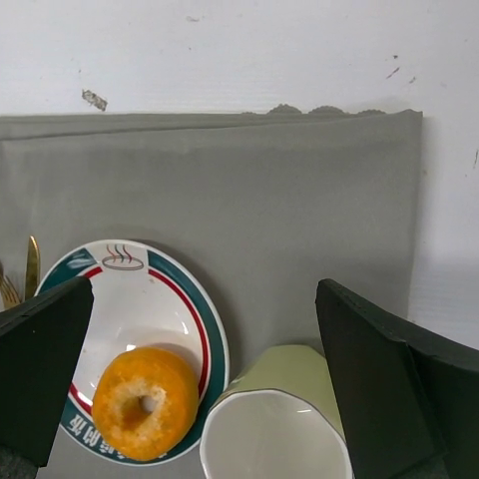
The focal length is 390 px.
Where does the orange bread at column 143, row 376 sit, left or right, with respect to the gripper? Reply in plain English.
Going by the photo, left.
Where does the cup sit, left or right, with respect to the gripper? Reply in plain English.
Looks like right.
20 cm forward along the gripper axis — would that still leave it short of the plate at column 150, row 303? Write 1 for yes and 0 for no.
0
Could you tell me how far to the left or right the plate at column 150, row 303 is from the fingers (centimetres)? Reply in plain English.
About 5.4 cm to the left.
